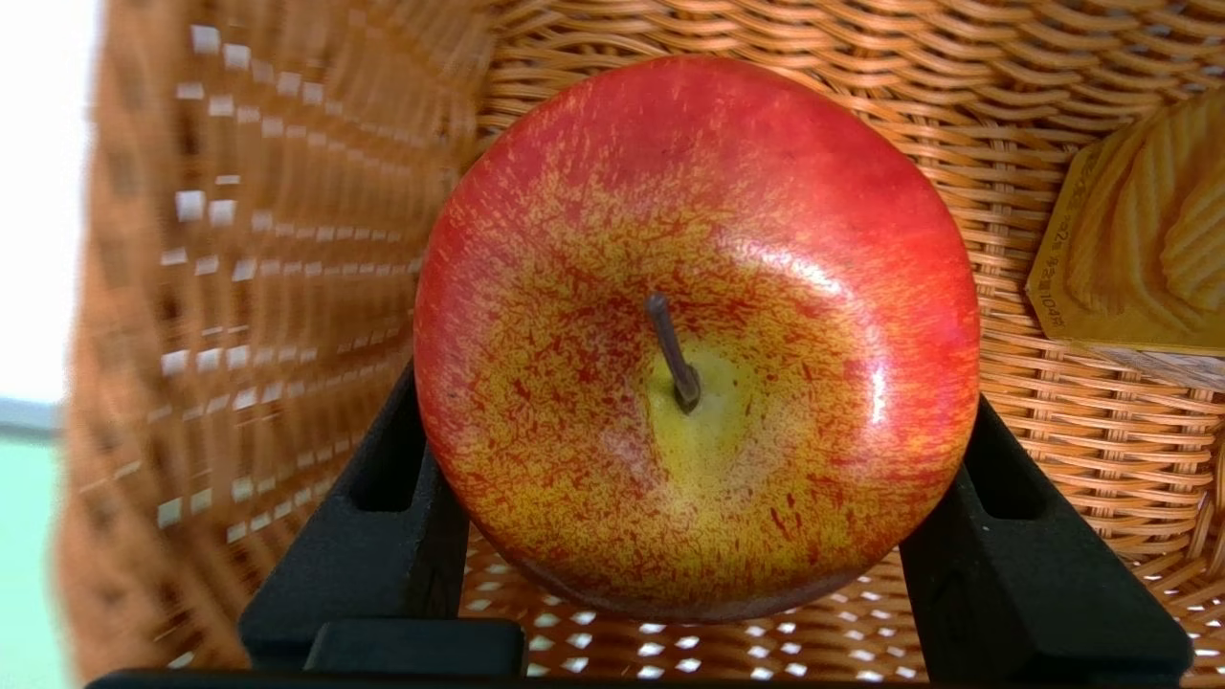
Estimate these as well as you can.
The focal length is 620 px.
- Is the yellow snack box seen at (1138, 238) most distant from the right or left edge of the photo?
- Left
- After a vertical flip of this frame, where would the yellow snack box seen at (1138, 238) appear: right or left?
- Right
